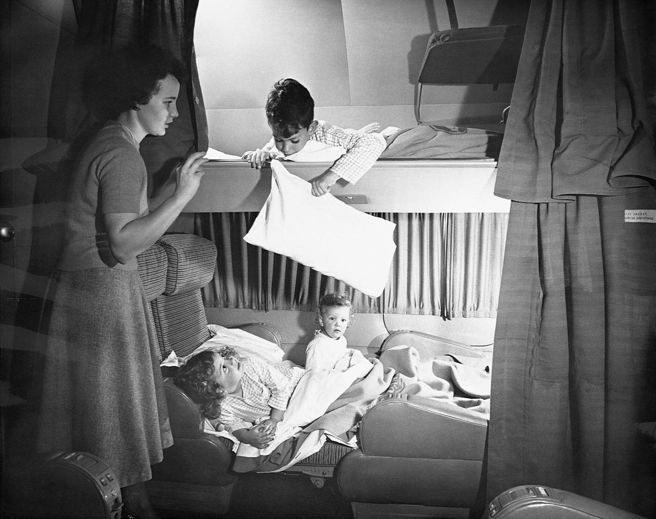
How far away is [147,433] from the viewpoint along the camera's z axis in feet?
4.65

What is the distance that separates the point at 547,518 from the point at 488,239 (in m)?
0.77

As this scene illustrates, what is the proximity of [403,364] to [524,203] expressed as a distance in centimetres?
62

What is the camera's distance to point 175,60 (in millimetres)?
1382

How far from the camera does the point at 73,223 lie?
1354 mm

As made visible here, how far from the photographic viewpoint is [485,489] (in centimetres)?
142

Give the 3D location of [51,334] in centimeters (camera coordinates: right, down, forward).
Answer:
(-81, 22, 137)

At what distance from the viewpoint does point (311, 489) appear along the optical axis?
1450 mm

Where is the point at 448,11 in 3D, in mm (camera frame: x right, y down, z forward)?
(339, -699, 1321)

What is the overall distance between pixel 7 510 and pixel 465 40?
1.92 m

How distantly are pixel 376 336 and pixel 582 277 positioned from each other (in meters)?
0.63

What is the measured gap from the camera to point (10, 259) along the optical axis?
1.37m

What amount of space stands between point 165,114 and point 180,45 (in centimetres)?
21

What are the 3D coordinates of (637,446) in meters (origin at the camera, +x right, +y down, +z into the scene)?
(0.88, 0.53, 1.33)

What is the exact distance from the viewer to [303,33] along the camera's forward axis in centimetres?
137

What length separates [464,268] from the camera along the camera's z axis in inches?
58.9

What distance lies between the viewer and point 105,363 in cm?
137

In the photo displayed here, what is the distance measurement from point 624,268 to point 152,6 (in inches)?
60.9
